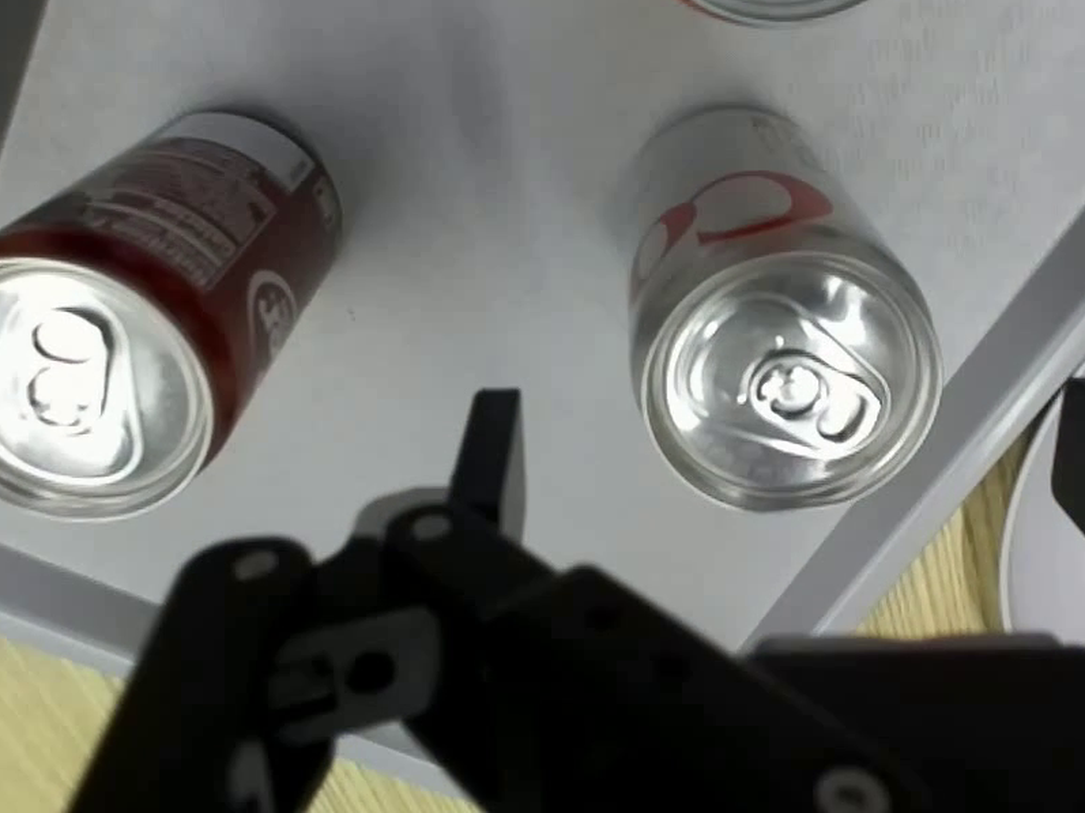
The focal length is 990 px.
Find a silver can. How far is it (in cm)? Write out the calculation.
Pixel: (786, 347)
Edge pixels: (632, 330), (914, 283)
Size in pixels = sqrt((914 - 632)^2 + (330 - 283)^2) = 286 px
Actual size: about 5.0 cm
Distance = focal length * actual size / size in pixels = 990 * 5.0 / 286 = 17.3 cm
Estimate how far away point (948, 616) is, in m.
0.340
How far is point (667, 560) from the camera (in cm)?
32.4
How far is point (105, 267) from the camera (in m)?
0.169
